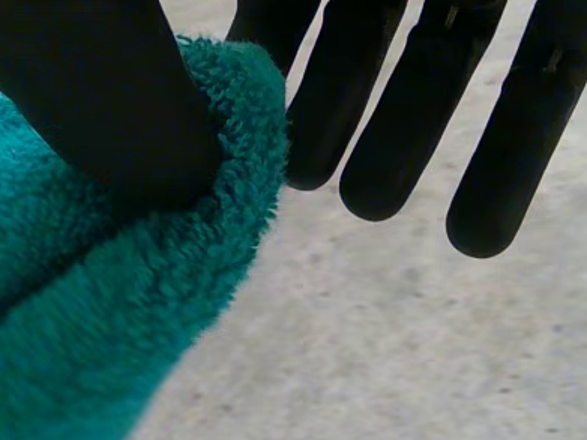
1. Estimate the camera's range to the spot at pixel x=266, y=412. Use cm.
61.8 centimetres
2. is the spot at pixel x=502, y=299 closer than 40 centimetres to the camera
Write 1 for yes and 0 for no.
0
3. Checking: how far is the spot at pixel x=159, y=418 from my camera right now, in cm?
65.8 centimetres
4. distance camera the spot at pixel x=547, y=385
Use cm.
53.7 centimetres
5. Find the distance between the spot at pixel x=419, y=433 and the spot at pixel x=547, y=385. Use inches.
5.0 inches
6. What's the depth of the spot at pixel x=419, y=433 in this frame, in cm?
56.4 centimetres
